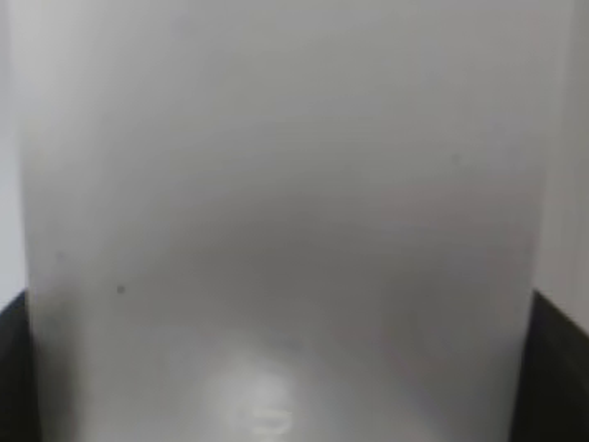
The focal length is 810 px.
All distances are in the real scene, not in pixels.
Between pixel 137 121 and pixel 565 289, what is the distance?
127mm

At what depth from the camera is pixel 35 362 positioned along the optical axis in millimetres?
99

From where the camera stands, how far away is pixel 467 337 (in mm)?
100

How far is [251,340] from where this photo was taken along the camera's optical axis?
97 millimetres

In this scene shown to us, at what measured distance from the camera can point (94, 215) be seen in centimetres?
9.3

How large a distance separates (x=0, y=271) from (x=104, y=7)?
0.109 meters

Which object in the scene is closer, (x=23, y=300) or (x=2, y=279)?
(x=23, y=300)

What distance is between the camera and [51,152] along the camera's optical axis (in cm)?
9.1

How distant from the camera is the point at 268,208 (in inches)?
3.63

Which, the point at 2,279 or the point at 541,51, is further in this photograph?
the point at 2,279

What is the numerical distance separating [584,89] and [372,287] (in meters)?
0.095

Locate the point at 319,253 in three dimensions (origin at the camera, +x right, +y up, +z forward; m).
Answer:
(0.003, -0.004, 0.094)

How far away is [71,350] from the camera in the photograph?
0.098 m

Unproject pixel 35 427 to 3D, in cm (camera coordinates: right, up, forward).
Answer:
(-3.1, -2.5, 10.0)

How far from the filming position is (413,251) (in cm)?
9.5

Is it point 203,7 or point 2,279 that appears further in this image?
point 2,279

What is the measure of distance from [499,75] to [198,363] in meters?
0.048
